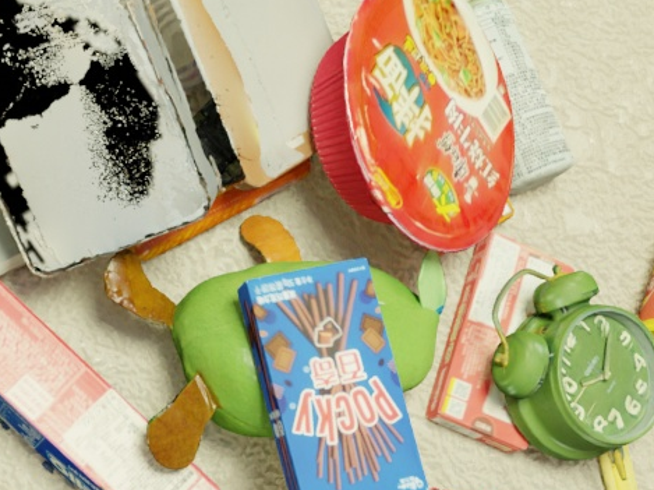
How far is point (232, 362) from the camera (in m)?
0.825
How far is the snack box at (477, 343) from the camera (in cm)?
95.9
